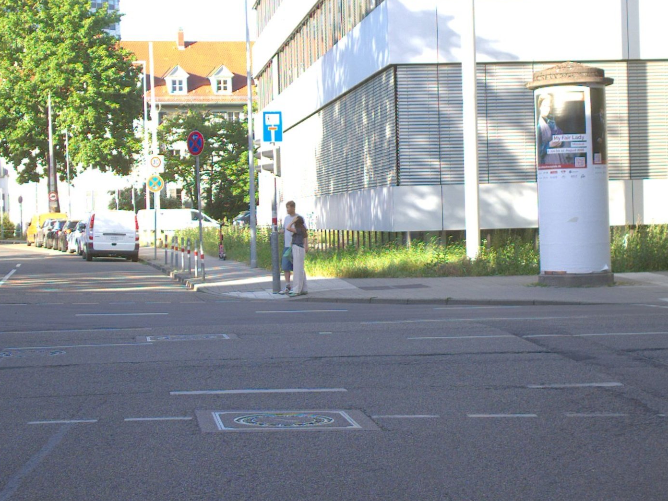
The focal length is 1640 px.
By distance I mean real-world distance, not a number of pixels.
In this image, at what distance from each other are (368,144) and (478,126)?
8.47m

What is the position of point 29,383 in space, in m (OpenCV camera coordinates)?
(-2.79, 1.21, 15.03)

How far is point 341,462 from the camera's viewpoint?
1008 cm

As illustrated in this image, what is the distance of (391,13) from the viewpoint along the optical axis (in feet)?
145

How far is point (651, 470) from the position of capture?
9951 mm

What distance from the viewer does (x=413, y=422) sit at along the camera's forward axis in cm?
1189

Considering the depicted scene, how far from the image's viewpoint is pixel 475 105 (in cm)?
4241

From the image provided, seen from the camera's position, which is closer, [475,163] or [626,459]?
[626,459]

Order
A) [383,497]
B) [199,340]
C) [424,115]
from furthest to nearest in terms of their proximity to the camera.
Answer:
1. [424,115]
2. [199,340]
3. [383,497]

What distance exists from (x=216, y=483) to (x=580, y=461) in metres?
2.35

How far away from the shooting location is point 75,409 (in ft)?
42.3

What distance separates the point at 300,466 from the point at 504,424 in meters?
2.28

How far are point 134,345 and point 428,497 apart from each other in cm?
1052

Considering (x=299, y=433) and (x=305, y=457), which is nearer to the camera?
(x=305, y=457)

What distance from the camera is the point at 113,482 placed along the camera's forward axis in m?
9.36

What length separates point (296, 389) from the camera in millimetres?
13995

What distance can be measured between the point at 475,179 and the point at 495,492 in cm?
3356

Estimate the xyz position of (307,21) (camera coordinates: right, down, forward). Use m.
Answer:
(-1.05, -9.23, 66.70)

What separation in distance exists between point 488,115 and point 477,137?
4.07 m

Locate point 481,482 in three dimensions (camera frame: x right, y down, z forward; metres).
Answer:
(0.84, 1.31, 9.41)

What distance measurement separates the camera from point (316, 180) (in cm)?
6650

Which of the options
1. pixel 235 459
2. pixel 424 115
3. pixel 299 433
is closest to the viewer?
pixel 235 459

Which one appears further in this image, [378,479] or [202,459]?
[202,459]
